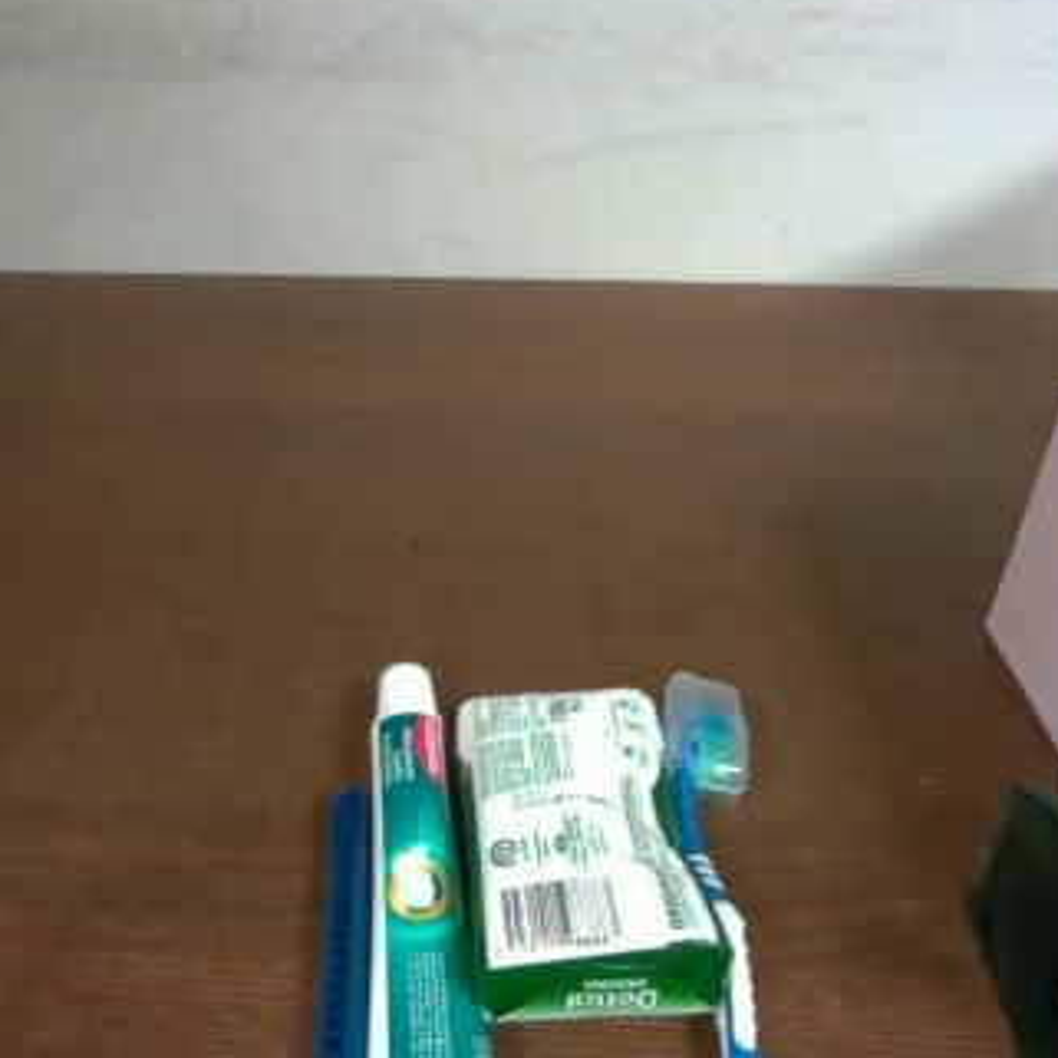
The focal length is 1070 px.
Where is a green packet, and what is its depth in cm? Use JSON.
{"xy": [598, 944], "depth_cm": 23.4}
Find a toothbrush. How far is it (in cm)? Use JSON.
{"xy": [703, 706], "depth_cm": 32.0}
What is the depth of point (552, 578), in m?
0.39
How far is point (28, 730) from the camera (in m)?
0.33
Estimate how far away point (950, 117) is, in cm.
56.5
